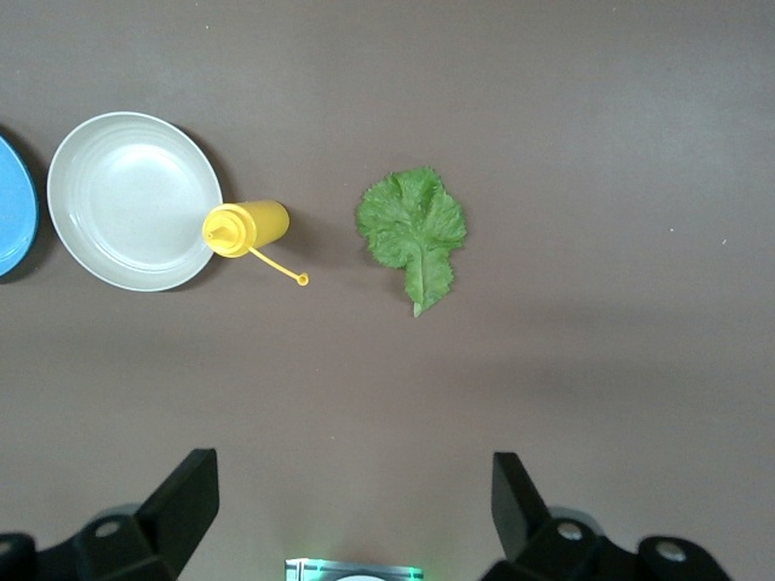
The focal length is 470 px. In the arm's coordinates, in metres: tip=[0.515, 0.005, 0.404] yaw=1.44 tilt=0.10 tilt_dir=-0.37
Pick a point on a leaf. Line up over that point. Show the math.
Leaf: at (409, 220)
Spot straight below the gripper: (385, 271)
Offset right in the image ≈ 0.028 m
Offset up in the image ≈ 0.061 m
Image right, in the arm's axes = (cos(yaw), sin(yaw)) = (cos(1.44), sin(1.44)) = (0.130, 0.991)
Image up, in the arm's axes = (-sin(yaw), cos(yaw)) = (-0.991, 0.130)
Move = offset right × image right + offset up × image up = 0.028 × (0.130, 0.991) + 0.061 × (-0.991, 0.130) = (-0.057, 0.036) m
Target = tip + move = (0.515, 0.005) + (-0.057, 0.036) = (0.458, 0.041) m
Distance to move = √((-0.057)² + 0.036²) = 0.067 m
Already lined up (within 0.02 m)? 0.067 ≥ 0.02, so no
